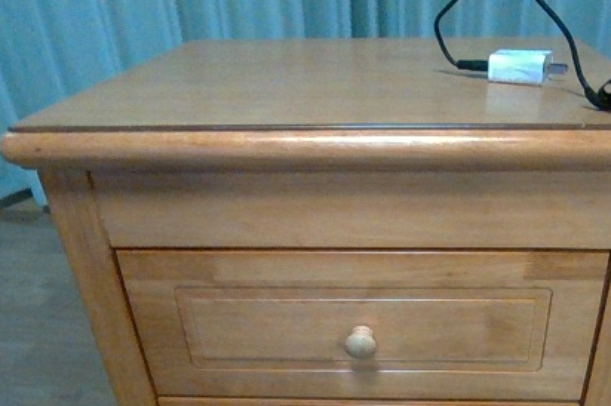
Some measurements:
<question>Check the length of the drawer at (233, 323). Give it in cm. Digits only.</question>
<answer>36.3</answer>
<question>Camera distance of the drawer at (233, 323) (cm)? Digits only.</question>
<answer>47.0</answer>
